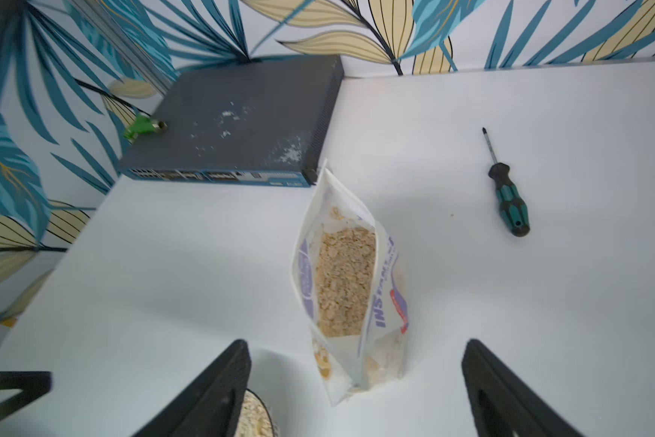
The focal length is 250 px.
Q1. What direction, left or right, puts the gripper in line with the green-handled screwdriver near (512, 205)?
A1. right

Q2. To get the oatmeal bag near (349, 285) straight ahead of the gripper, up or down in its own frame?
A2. down

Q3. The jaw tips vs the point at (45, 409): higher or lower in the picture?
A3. higher

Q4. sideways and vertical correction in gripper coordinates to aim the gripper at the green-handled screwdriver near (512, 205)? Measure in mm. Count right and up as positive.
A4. (196, -52)

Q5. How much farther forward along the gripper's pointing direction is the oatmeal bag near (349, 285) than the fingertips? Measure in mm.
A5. 107

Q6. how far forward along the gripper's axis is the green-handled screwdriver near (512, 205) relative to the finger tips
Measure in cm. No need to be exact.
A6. 23

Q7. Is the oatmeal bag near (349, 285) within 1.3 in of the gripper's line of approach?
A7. no

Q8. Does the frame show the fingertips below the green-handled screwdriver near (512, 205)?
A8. yes

